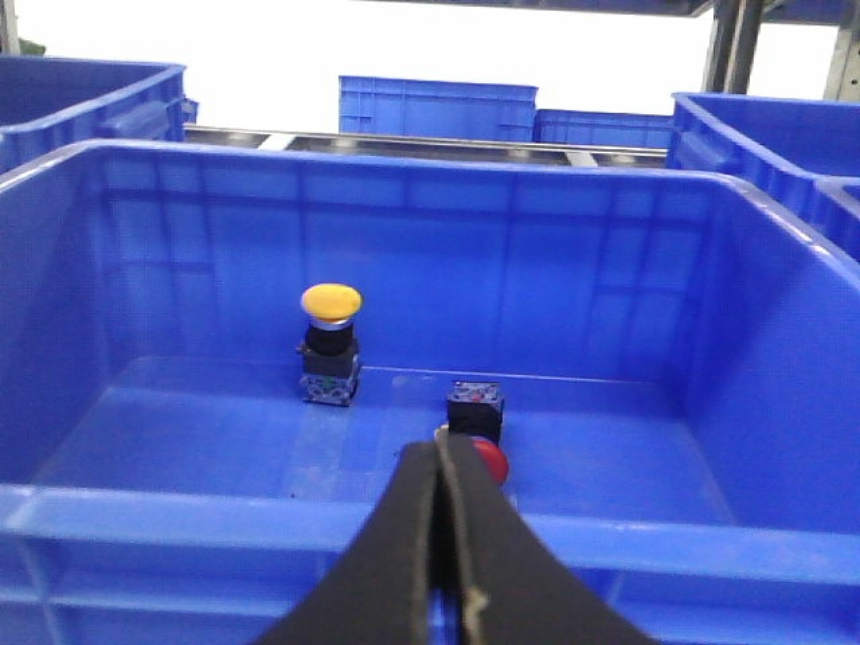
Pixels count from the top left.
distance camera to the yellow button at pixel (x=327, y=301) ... 427mm.
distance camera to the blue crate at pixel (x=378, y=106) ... 1472mm.
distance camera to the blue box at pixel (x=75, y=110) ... 512mm.
